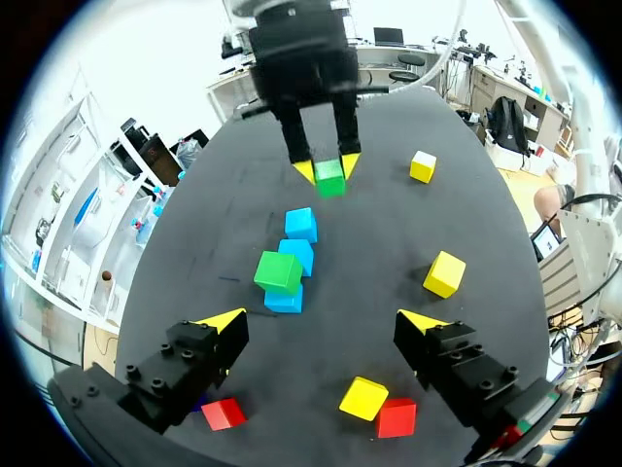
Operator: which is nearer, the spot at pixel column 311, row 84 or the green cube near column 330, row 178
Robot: the spot at pixel column 311, row 84
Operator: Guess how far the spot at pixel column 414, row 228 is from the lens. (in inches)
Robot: 8.9 inches
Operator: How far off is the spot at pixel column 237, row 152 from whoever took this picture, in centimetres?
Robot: 40.5 centimetres
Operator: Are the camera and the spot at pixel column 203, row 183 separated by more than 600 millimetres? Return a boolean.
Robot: false
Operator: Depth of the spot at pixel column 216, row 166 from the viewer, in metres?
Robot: 0.394 metres
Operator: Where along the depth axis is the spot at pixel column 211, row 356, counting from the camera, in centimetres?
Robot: 6.2 centimetres
